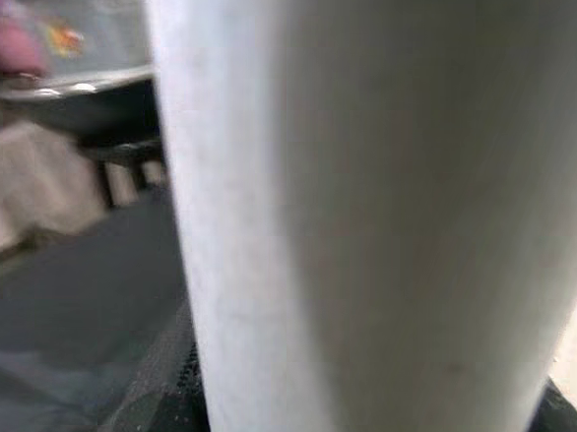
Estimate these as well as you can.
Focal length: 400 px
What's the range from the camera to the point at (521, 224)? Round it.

2 in.

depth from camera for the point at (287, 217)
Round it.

2 in.

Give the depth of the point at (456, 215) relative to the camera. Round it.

2 in.

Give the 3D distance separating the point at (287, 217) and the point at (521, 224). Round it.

1 in.

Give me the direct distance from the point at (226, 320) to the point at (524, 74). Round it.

2 in.

